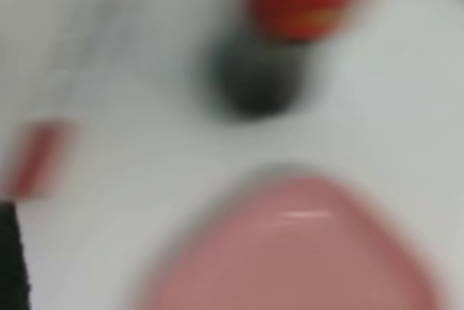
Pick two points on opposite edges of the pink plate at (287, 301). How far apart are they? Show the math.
Real span ≈ 13.9 cm
Edges: (153, 285), (432, 285)
Span in pixels = 432 - 153 = 279 px
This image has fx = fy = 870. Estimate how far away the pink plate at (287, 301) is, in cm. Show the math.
Depth = focal length × real span / span in pixels = 870 × 13.9 / 279 = 43.3 cm
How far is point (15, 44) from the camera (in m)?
0.453
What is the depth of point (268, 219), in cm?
43.9
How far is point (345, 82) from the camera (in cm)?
49.2
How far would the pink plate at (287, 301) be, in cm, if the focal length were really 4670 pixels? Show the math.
Depth = focal length × real span / span in pixels = 4670 × 13.9 / 279 = 232.7 cm
